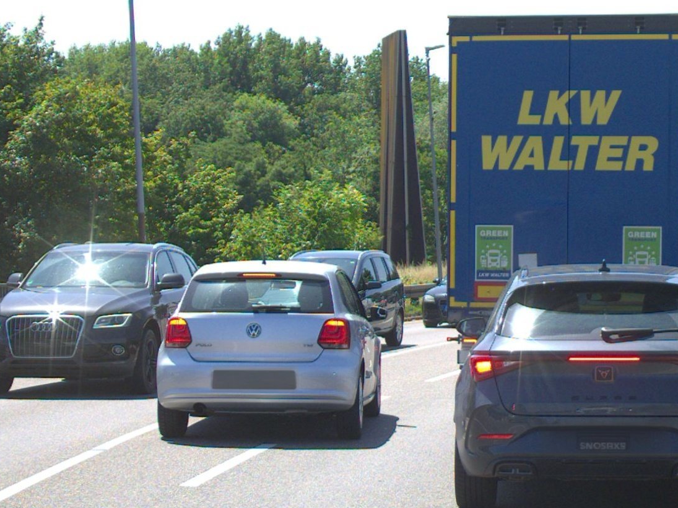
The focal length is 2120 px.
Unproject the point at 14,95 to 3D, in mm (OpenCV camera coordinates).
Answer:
(-6889, -3346, 45310)

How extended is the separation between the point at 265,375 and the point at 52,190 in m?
28.3

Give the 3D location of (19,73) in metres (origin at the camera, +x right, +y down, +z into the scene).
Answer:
(-7.03, -3.94, 46.96)

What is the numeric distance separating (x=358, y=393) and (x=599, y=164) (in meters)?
6.21

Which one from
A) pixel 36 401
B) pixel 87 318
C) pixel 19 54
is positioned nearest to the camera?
pixel 36 401

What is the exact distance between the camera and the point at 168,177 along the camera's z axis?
1891 inches

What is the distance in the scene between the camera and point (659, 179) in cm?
2187

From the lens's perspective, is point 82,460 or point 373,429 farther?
point 373,429

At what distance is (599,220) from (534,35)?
2.04m

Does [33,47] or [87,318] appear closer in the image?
[87,318]

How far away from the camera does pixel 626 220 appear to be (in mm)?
21954

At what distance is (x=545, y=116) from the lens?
72.6ft

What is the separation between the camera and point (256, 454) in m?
15.9

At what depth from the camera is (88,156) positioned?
45.5 m

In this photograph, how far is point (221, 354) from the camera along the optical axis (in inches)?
660

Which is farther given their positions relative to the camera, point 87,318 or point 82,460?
point 87,318

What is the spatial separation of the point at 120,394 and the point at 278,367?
6003 mm

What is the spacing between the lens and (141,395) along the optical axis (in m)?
22.4

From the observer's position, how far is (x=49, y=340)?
74.6 ft

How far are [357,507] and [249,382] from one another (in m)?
4.06

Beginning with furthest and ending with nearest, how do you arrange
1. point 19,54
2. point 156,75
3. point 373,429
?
point 19,54
point 156,75
point 373,429

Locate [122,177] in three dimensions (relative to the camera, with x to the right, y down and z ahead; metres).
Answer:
(-4.58, -1.59, 45.00)

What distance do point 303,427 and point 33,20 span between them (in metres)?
32.0
